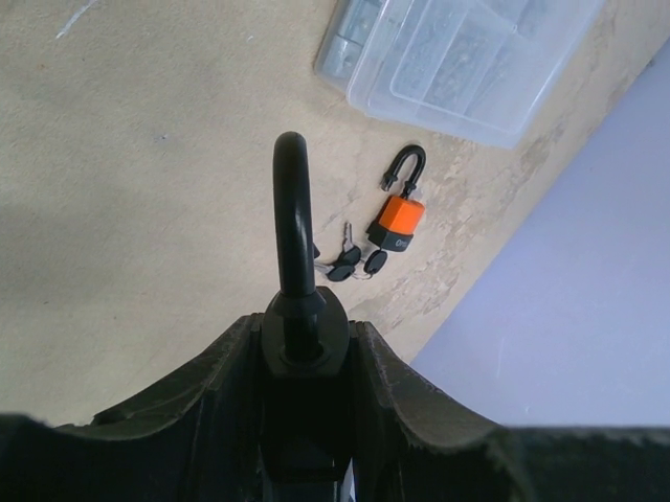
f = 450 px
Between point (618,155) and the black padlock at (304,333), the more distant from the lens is point (618,155).
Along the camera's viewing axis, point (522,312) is 69.9 cm out.
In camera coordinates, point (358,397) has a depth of 8.2 cm.
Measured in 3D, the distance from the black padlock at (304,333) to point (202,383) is 3.0 cm.
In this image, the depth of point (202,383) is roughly 8.4 cm.
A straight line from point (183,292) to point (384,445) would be 25.7 cm long.
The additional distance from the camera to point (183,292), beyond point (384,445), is 23.8 cm.
